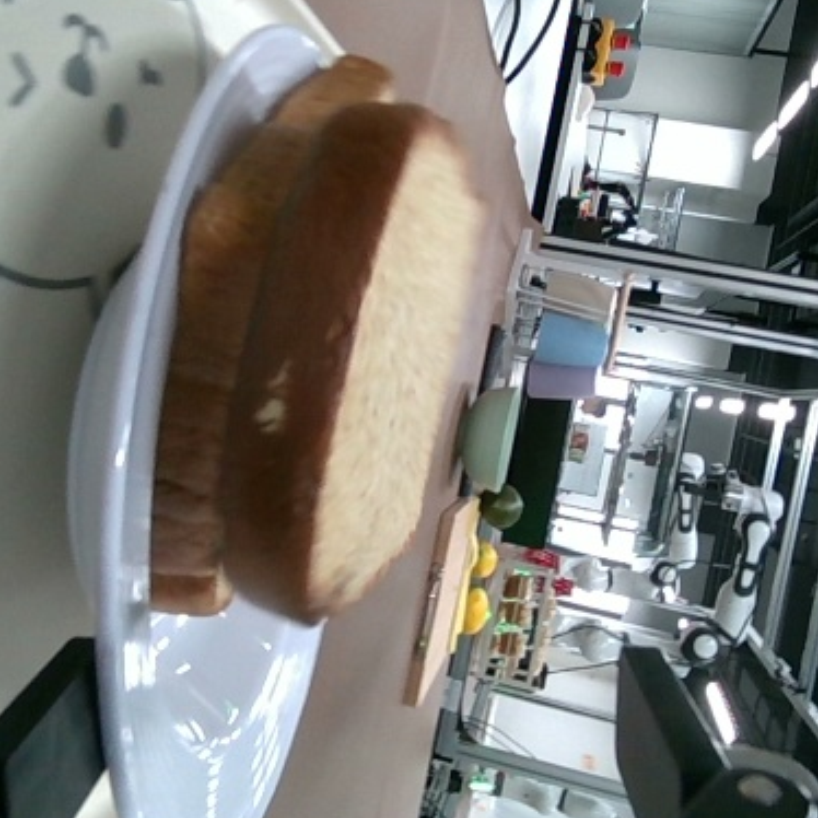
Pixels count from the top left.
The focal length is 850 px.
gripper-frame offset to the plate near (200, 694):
left by 50 mm, down by 32 mm, forward by 61 mm
